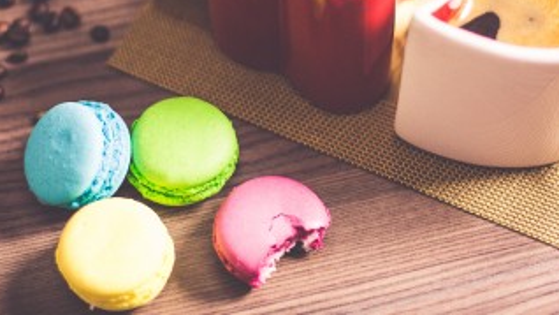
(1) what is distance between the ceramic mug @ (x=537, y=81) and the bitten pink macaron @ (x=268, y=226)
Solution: Approximately 11.2 centimetres
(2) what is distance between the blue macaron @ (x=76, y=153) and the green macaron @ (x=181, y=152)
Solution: Approximately 4.0 centimetres
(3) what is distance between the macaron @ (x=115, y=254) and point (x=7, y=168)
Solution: Approximately 7.4 centimetres
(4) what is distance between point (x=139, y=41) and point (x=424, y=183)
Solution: Approximately 13.8 centimetres
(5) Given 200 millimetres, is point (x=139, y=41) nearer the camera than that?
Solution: No
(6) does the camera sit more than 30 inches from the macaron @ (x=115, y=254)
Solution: No
